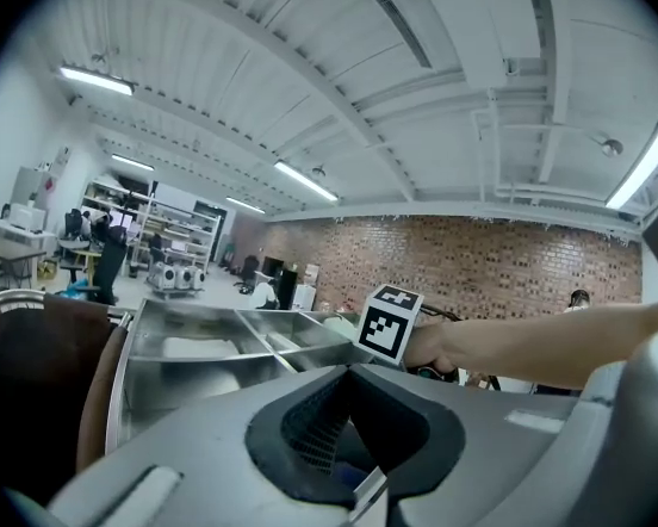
**Would you say the surface at (388, 359) lies more than 9 cm from where the camera is? Answer yes or no.**
yes

**How far does the surface at (340, 293) lie from the point of view of this shot in centimeters? No need to be exact. Digits only.**
310

**whats closer to the camera the surface at (262, 298) or the surface at (447, 254)**
surface at (447, 254)

**Which is the more faraway one, the surface at (434, 109) or the surface at (438, 209)?**
surface at (438, 209)

